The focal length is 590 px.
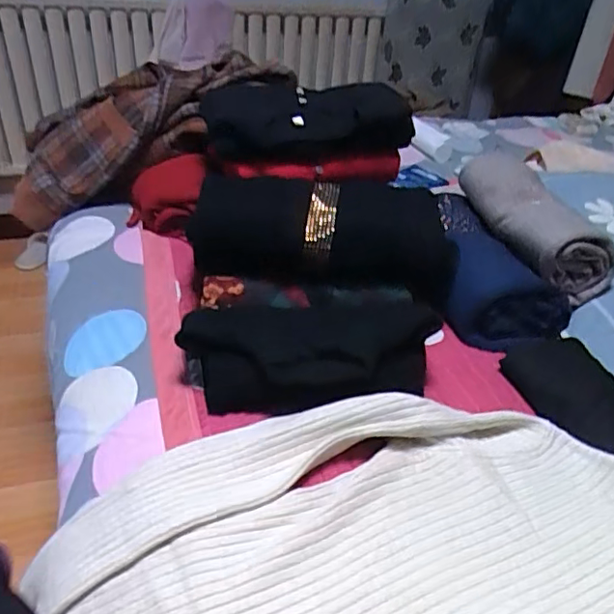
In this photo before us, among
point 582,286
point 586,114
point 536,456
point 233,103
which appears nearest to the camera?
point 536,456

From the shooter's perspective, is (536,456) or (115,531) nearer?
(115,531)

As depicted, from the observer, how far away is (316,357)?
57.3 centimetres

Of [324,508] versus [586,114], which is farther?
[586,114]

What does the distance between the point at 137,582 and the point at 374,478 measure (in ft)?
0.698

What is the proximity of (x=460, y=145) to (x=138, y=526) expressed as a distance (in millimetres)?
976

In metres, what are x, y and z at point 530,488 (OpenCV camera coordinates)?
(0.205, 0.166, 0.536)

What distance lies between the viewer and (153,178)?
0.874 metres

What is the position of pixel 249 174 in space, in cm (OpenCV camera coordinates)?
(-7.6, -17.5, 78.3)

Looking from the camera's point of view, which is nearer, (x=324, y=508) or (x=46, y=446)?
(x=324, y=508)

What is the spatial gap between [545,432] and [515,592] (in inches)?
6.83

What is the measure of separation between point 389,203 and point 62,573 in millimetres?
529

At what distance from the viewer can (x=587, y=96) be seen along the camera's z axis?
179.7 centimetres

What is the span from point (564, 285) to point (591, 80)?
1325 millimetres

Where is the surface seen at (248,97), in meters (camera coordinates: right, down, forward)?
(-0.084, -0.300, 0.856)

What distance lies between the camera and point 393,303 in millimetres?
654

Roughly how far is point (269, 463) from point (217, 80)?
2.017 feet

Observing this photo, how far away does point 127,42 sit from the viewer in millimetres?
1702

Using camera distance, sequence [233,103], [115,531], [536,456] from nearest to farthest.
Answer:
[115,531], [536,456], [233,103]

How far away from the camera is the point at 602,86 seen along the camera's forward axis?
5.740 ft

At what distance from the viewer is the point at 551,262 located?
0.696 meters

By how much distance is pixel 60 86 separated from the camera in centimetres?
177.3

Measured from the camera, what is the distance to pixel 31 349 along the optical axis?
168.8 cm
